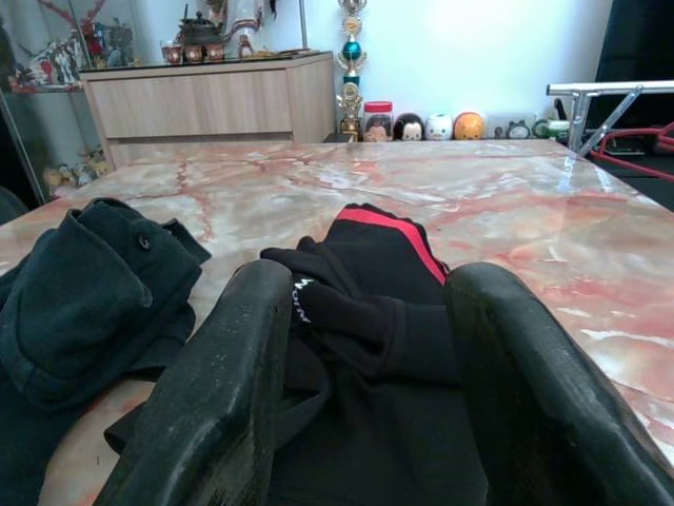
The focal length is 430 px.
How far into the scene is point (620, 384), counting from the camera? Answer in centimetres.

25.6

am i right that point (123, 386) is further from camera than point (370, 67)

nope

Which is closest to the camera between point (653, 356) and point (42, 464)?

point (42, 464)

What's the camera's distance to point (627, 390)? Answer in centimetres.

25.1

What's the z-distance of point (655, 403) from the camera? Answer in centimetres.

24.3

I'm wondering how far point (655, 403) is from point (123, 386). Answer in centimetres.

31.8

